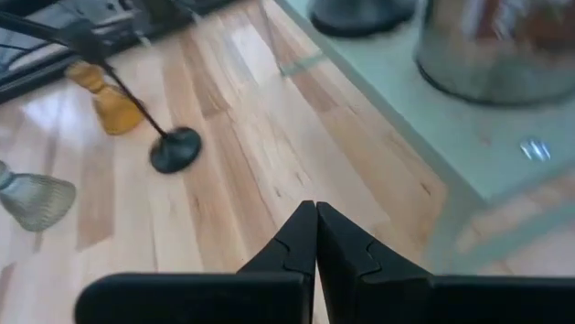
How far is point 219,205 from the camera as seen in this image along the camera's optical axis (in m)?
0.310

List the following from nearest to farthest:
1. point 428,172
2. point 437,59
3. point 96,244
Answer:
point 437,59, point 428,172, point 96,244

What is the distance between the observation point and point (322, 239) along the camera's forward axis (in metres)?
0.085

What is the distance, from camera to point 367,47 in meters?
0.171

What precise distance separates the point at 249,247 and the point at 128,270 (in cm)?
12.4

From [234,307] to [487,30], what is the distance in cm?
10.3

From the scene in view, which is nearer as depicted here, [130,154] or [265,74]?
[130,154]

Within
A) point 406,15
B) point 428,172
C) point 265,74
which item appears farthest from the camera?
point 265,74

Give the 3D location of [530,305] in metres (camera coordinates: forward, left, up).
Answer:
(0.035, -0.029, -0.017)

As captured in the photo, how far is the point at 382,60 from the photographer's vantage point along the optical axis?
6.31 inches

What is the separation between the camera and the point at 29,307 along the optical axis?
0.289 meters

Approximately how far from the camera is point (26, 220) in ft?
1.117

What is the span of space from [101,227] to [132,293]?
0.353 metres

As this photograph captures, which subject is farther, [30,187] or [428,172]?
[30,187]

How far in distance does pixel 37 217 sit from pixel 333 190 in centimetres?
34.0

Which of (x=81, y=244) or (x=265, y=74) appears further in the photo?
(x=265, y=74)

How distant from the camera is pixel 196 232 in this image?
297 millimetres

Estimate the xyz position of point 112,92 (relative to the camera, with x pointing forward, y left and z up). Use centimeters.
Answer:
(40.5, 23.9, 9.5)

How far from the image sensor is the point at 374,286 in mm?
51

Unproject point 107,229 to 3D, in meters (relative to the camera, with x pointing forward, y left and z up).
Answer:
(0.325, 0.198, -0.074)

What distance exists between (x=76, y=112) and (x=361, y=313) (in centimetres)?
56.1

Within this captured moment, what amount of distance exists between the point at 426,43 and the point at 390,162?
172 millimetres

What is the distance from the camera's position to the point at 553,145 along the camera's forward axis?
0.365ft
